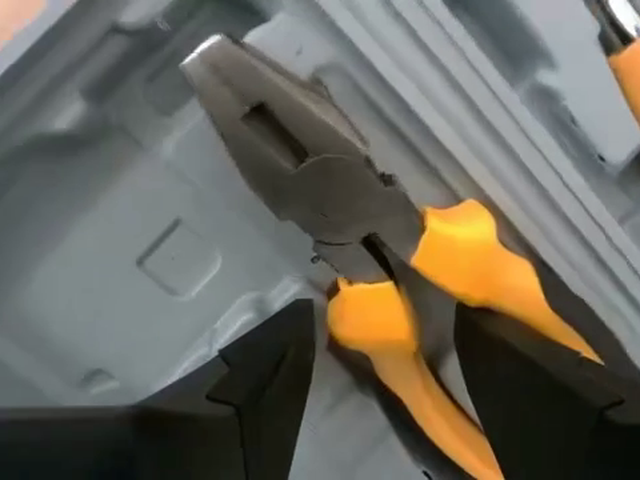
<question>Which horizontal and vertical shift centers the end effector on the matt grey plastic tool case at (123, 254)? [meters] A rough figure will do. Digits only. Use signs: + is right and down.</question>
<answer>[-0.07, -0.02]</answer>
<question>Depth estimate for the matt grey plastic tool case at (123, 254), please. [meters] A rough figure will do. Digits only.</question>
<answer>0.10</answer>
